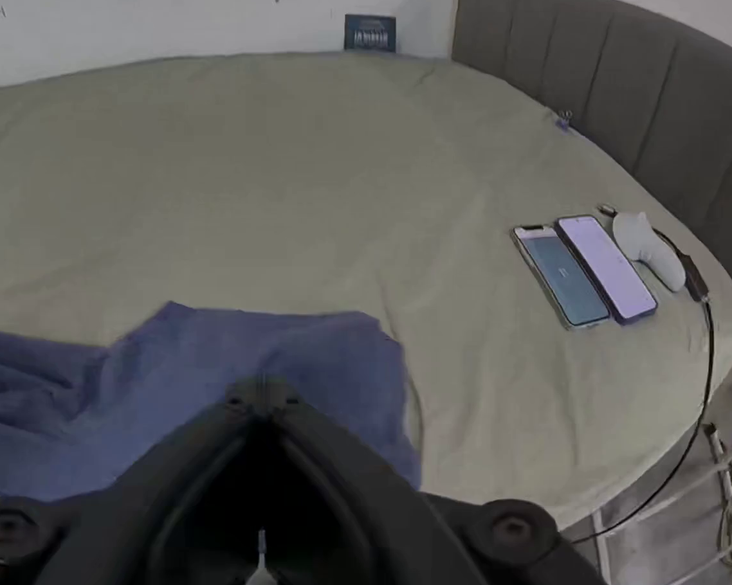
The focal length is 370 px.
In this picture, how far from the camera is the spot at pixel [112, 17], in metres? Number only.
0.685
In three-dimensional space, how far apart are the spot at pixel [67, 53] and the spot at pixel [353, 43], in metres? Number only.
0.973
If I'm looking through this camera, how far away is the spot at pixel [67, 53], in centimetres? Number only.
70.4
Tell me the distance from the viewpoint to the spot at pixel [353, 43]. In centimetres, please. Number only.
100.5
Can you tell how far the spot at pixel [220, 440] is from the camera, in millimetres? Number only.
76
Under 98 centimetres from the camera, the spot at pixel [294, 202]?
Yes.
